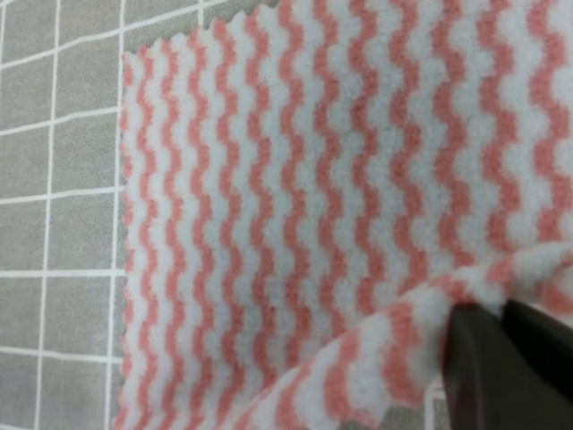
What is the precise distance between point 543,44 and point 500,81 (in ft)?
0.052

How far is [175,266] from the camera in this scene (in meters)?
0.231

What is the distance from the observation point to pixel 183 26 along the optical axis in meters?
0.242

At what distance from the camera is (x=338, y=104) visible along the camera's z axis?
200mm

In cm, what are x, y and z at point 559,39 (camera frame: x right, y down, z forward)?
(8.6, -5.8, 16.7)

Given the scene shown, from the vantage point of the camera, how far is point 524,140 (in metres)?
0.169

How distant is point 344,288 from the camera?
7.58 inches

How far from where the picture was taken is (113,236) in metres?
0.252

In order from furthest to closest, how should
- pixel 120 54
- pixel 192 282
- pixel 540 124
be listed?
pixel 120 54 > pixel 192 282 > pixel 540 124

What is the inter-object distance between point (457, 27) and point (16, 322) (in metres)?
0.244

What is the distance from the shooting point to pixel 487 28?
0.582 ft

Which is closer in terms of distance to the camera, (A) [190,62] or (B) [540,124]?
(B) [540,124]

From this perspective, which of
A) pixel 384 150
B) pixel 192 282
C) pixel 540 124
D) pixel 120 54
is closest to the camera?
pixel 540 124

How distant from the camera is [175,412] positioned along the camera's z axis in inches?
8.79

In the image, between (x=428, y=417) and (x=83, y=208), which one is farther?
(x=83, y=208)

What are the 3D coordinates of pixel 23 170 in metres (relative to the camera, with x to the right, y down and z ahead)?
(-0.133, -0.031, 0.288)

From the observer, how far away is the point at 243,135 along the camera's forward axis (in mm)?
220

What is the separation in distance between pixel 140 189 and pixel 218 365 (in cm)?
8.7

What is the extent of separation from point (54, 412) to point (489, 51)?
0.240 meters

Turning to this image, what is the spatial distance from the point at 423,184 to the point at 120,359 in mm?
150

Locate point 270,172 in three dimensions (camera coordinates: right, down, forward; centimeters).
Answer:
(-0.2, -2.3, 21.2)

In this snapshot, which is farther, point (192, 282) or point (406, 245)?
point (192, 282)

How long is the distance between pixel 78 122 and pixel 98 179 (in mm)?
33
